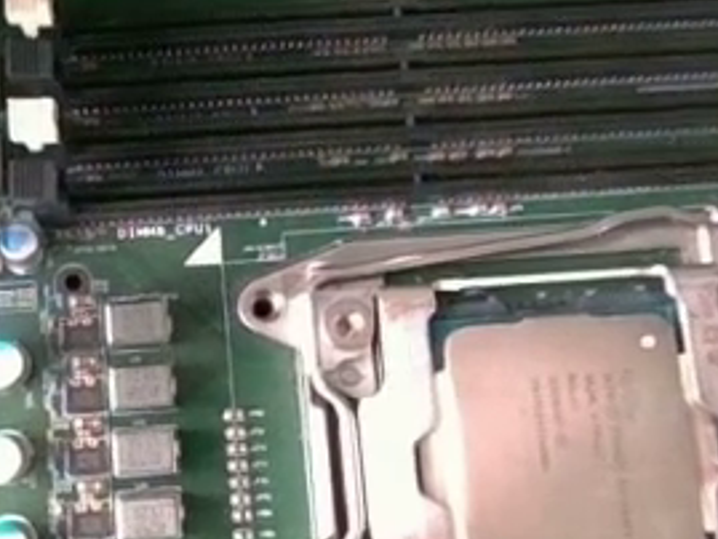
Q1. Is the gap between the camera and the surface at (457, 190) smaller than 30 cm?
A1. Yes

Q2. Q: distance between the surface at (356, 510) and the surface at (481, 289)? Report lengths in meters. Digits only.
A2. 0.042

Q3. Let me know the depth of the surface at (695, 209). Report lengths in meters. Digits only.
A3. 0.193

